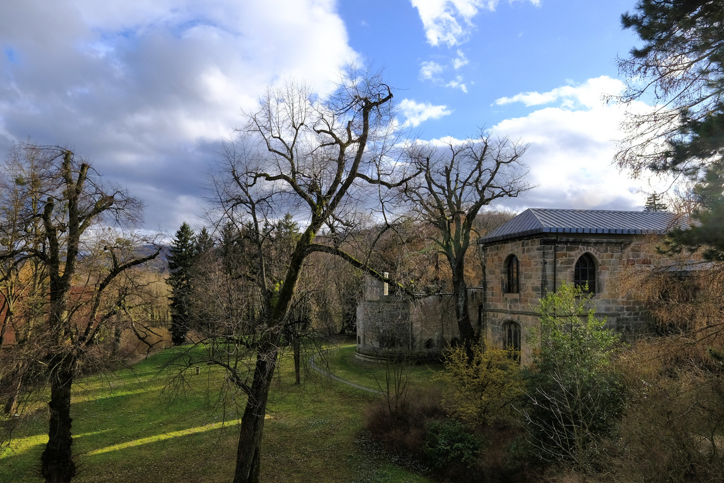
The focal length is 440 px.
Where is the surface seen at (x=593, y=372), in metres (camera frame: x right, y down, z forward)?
(5.50, 3.22, 11.12)

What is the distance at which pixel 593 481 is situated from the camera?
8604mm

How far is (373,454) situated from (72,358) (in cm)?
917

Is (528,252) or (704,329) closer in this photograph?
(704,329)

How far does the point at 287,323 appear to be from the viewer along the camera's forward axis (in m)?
9.53

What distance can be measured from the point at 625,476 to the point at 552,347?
4.03m

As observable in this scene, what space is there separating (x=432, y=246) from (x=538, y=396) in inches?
682

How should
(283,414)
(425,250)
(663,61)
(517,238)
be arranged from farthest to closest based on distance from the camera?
(425,250), (517,238), (283,414), (663,61)

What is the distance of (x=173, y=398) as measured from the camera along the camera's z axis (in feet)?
59.3

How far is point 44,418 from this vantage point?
15446 mm

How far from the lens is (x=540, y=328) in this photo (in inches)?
657

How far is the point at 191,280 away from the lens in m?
20.9

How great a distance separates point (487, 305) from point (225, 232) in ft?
52.6

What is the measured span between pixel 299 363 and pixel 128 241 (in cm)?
1294

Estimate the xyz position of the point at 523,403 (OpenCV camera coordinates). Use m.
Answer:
(4.41, 4.56, 12.48)

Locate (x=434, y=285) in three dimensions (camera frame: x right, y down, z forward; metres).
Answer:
(3.67, 2.42, 23.70)

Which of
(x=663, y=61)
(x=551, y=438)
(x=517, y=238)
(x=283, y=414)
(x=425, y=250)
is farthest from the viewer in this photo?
(x=425, y=250)

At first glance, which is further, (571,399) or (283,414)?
(283,414)

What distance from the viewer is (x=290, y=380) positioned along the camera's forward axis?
22.6 m

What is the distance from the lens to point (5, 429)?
13607mm

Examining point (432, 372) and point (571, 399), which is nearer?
point (571, 399)

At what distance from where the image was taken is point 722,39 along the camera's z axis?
7205mm

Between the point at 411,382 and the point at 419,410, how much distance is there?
5163 millimetres
